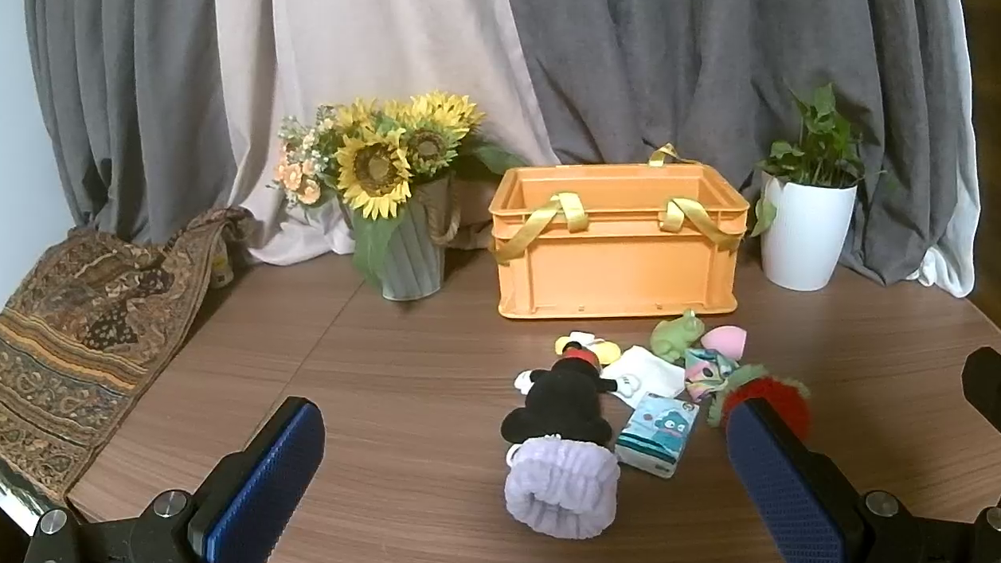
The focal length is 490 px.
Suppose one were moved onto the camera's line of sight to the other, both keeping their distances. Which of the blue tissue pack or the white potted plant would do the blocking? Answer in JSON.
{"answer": "the blue tissue pack"}
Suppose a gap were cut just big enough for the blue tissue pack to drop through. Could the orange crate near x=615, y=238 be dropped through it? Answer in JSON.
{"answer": "no"}
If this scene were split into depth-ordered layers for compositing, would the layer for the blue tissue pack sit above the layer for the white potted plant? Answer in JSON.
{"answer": "yes"}
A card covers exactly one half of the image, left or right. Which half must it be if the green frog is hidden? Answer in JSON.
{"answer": "right"}
